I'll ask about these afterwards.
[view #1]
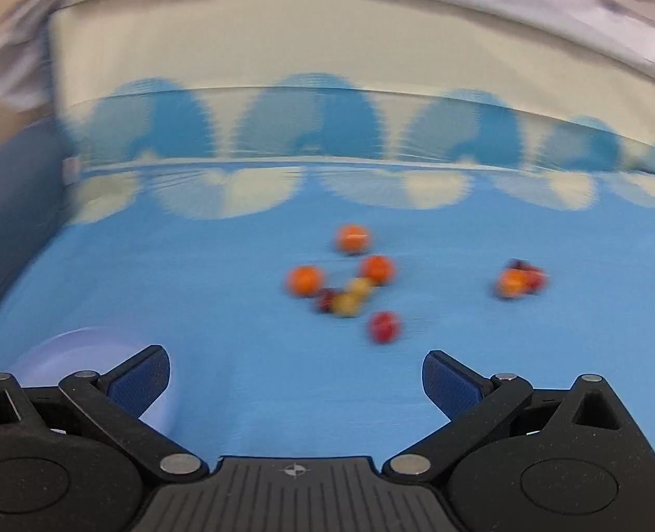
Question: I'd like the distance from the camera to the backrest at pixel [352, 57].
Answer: 603 mm

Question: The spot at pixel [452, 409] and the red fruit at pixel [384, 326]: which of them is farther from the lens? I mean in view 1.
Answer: the red fruit at pixel [384, 326]

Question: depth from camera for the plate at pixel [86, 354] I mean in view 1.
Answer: 349 mm

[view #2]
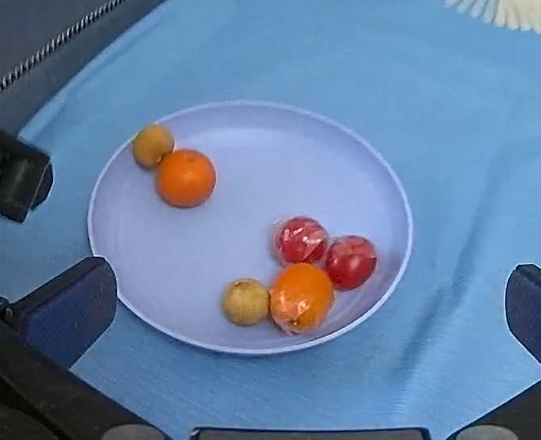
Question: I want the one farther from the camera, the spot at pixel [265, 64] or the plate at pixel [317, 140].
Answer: the spot at pixel [265, 64]

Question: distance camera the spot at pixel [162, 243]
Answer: 370 mm

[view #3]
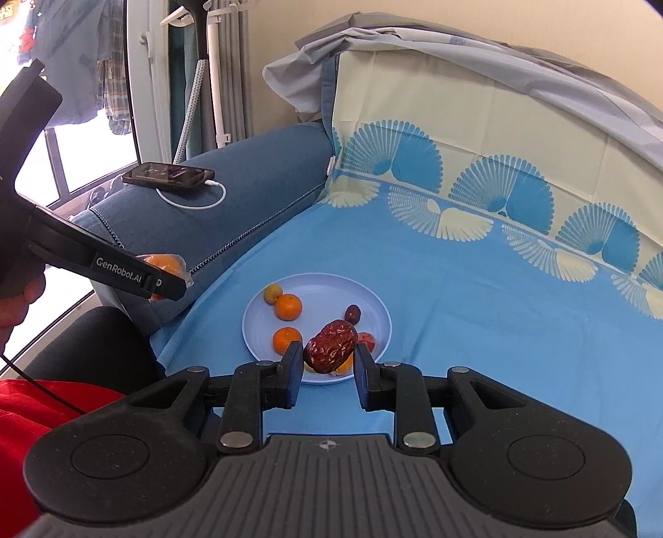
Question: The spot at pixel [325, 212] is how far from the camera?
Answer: 705 mm

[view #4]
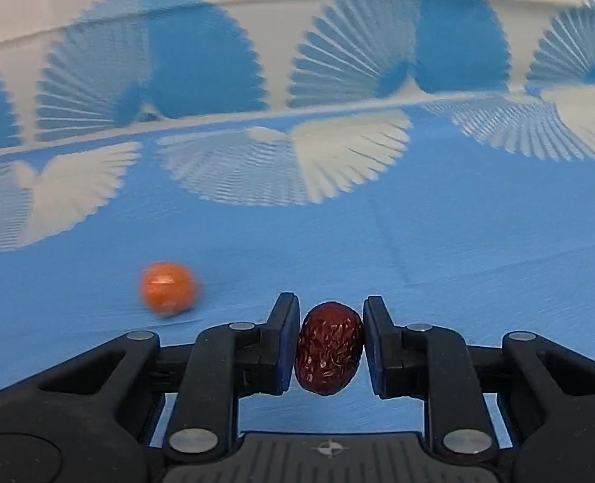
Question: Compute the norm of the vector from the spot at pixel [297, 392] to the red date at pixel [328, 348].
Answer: 155 mm

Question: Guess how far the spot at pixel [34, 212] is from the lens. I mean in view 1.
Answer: 493 mm

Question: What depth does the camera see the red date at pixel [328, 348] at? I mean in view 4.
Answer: 125 mm

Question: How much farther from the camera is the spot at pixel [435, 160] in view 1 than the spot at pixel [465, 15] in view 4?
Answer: 236 mm

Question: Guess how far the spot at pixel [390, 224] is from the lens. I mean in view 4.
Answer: 368 mm

